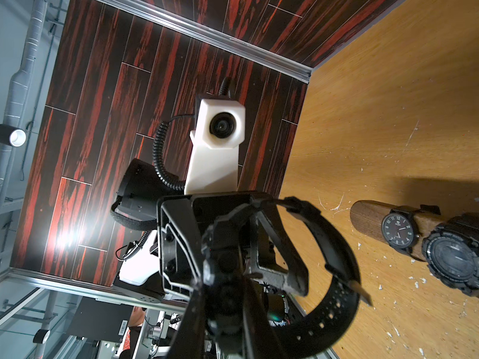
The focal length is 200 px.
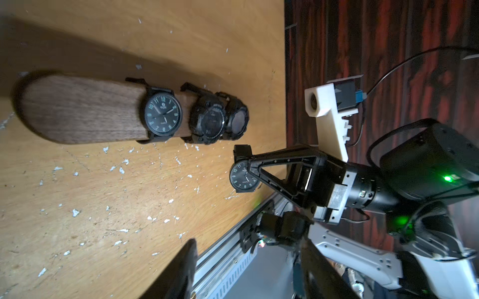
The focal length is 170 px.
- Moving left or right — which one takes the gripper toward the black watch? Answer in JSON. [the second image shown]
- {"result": "left"}
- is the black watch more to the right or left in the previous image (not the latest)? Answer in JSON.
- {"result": "right"}
